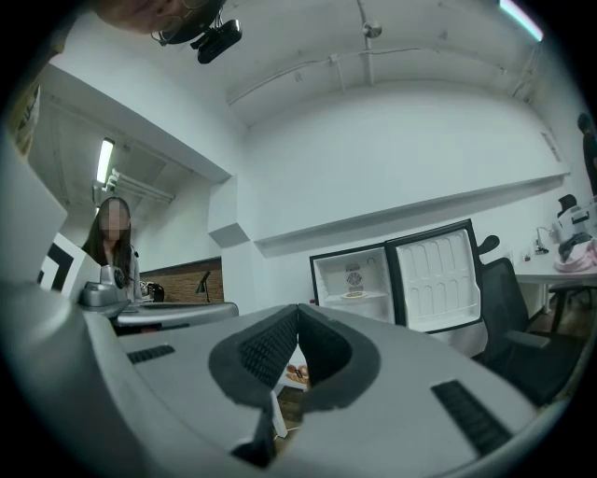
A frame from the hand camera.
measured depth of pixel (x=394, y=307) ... 52 centimetres
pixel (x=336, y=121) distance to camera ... 108 centimetres
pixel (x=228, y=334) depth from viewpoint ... 6 centimetres
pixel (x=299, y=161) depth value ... 114 centimetres
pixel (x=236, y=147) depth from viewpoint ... 131 centimetres
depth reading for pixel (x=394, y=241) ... 55 centimetres
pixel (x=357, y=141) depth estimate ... 98 centimetres
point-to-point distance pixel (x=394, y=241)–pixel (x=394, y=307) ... 29 centimetres
